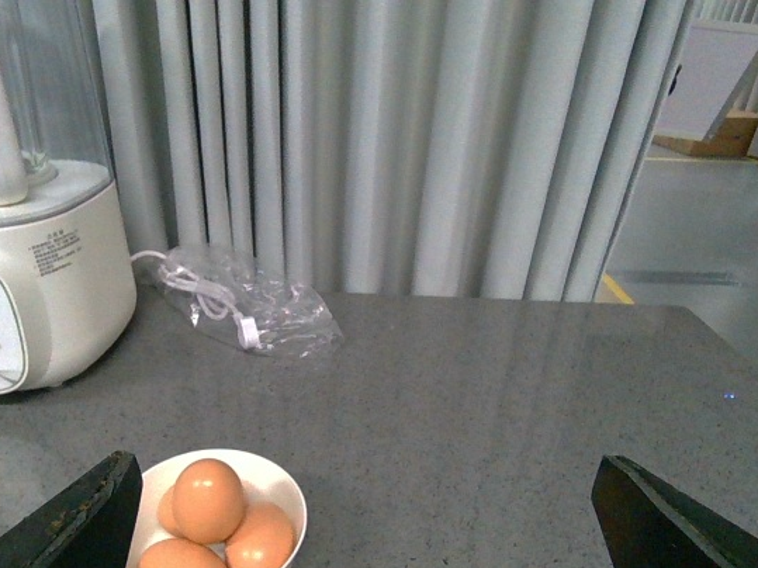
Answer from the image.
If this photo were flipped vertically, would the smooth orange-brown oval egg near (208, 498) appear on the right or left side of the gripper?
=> Left
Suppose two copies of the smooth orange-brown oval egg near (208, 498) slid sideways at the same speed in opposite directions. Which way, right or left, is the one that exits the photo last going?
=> Right
